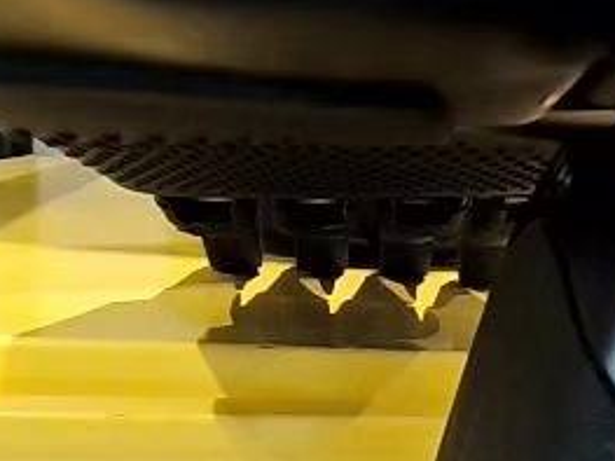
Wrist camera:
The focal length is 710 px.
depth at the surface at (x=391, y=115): 0.062 metres
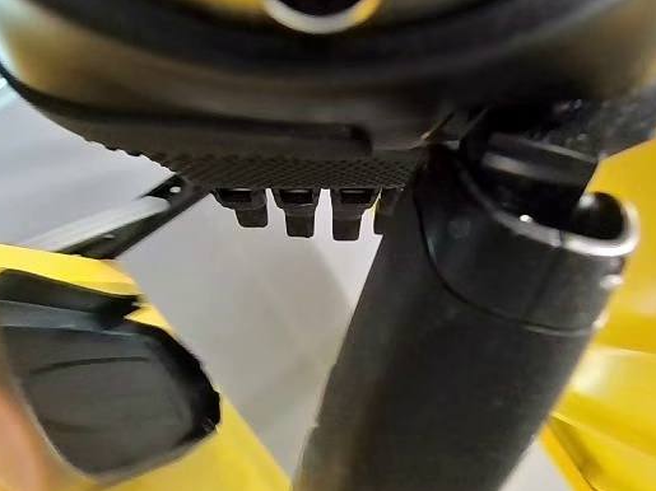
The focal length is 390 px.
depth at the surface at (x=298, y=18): 0.042 metres
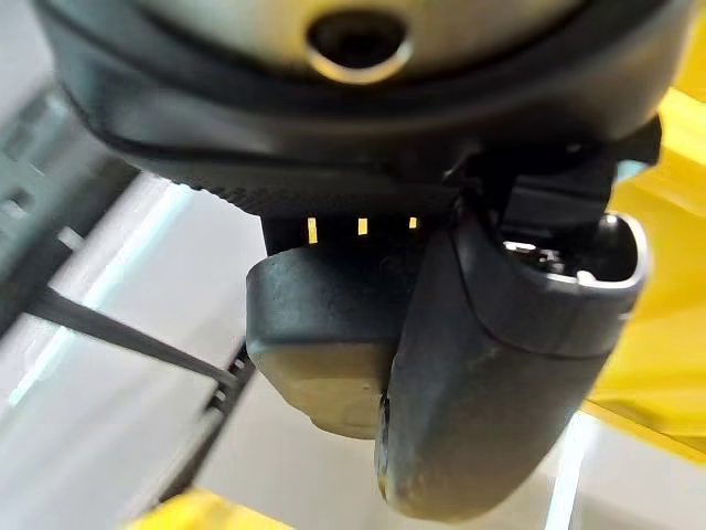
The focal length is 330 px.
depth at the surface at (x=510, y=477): 0.075 metres
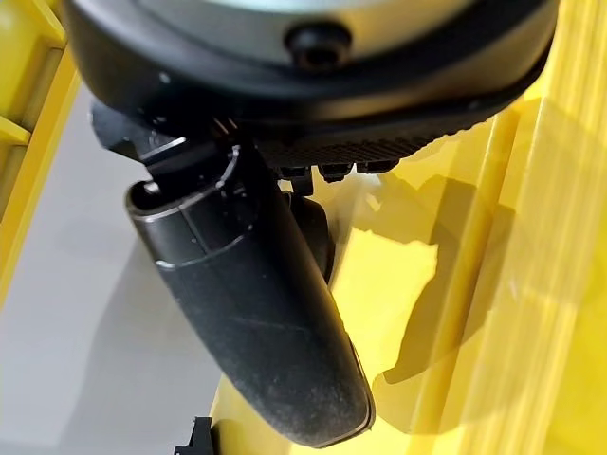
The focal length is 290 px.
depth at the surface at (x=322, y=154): 0.071 metres
